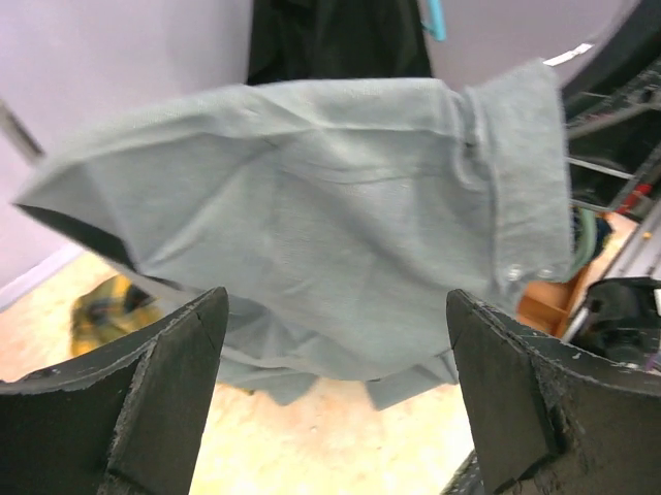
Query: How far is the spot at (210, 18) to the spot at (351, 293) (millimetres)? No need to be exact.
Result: 677 mm
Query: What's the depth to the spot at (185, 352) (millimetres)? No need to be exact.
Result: 109 mm
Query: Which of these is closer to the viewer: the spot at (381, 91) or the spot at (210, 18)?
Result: The spot at (381, 91)
